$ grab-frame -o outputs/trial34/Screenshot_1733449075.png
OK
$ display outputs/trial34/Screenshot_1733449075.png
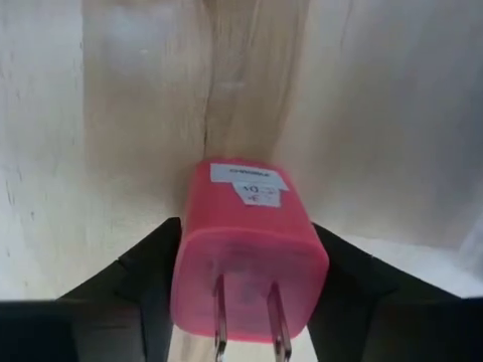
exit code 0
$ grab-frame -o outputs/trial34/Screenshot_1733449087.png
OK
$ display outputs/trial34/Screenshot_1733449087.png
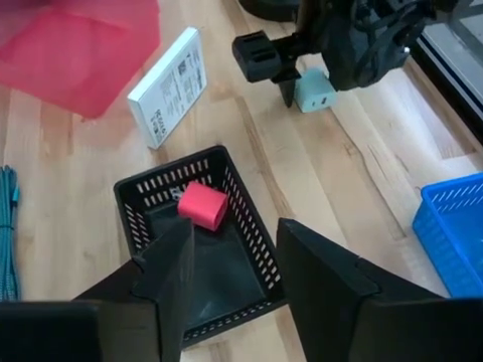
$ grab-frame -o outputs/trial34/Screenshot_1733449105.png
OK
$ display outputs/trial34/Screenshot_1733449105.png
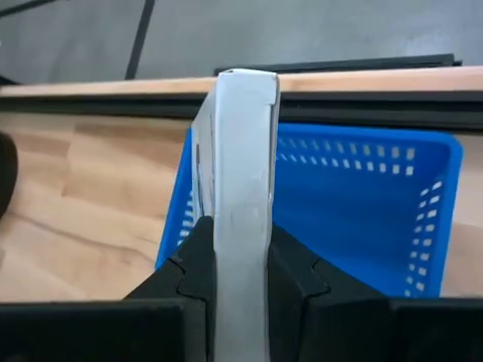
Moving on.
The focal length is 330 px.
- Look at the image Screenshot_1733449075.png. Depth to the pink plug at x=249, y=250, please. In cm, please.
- 7.2 cm
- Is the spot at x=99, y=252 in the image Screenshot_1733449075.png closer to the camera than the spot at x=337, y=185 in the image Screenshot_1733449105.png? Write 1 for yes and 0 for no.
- 1
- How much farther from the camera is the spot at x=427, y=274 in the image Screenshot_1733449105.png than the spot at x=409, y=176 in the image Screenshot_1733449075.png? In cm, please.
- 4.6 cm
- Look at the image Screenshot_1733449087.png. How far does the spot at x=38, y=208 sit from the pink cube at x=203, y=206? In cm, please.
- 19.3 cm
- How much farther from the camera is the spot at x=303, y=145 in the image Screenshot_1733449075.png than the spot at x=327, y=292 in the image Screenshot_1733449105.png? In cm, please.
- 4.1 cm
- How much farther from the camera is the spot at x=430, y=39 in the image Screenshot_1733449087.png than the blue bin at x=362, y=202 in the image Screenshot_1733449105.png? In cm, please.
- 22.5 cm
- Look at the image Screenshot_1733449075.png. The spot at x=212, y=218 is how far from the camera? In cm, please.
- 7.4 cm
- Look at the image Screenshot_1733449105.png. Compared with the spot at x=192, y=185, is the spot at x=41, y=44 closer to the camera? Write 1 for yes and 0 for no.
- 0
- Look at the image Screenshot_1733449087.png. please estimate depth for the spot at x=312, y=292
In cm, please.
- 8.4 cm
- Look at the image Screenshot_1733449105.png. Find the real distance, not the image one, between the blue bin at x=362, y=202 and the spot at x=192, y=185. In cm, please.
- 11.2 cm
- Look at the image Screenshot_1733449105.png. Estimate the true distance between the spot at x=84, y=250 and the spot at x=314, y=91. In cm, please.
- 27.3 cm
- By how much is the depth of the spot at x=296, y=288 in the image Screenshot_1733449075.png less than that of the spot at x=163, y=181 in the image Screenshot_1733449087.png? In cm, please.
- 24.6 cm
